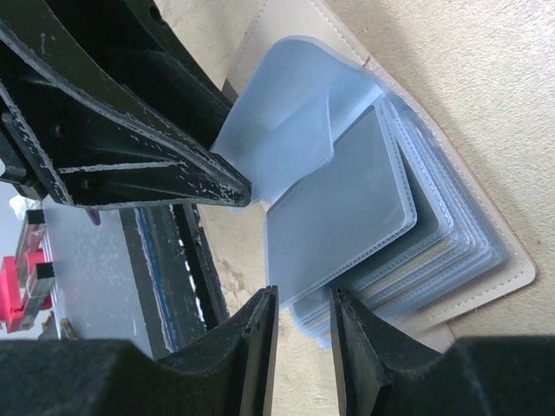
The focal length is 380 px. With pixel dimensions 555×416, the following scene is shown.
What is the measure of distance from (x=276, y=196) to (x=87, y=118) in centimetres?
8.4

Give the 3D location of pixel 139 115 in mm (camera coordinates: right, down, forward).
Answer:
(-52, -35, 149)

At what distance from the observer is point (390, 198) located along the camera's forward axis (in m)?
0.122

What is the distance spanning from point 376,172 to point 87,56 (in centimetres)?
10.9

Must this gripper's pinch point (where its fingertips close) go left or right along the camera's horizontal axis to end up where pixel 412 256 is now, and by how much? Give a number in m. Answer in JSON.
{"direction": "right", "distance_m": 0.034}

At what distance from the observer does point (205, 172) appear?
16.9 cm

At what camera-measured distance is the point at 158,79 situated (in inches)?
6.97

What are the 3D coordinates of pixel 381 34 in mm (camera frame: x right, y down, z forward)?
(45, -74, 158)

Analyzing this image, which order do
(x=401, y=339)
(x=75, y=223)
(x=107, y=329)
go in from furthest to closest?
1. (x=75, y=223)
2. (x=107, y=329)
3. (x=401, y=339)

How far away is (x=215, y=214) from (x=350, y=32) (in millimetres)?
158

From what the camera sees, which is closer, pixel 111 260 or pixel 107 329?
pixel 111 260

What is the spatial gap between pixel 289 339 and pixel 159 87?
0.153 meters

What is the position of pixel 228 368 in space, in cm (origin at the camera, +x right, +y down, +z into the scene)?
(-0.8, 2.8, 6.6)

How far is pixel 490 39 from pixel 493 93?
0.73 inches

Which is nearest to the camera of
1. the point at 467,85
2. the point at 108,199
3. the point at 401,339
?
the point at 401,339

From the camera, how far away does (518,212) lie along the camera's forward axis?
0.121 metres

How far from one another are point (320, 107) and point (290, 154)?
0.025 m

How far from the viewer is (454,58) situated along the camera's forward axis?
13.4cm

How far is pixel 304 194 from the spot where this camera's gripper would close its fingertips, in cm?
4.7

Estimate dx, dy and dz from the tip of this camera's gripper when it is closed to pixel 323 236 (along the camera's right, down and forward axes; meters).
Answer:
(0.008, -0.026, 0.003)

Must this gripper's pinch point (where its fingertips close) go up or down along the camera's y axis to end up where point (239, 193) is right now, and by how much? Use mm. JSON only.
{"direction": "up", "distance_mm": 44}

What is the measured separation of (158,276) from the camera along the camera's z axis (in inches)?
13.96

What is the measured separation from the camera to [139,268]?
15.10 inches

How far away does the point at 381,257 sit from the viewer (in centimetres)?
12.9

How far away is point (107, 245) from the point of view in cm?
45.9

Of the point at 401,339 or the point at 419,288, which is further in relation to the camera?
the point at 419,288

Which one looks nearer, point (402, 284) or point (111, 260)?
point (402, 284)
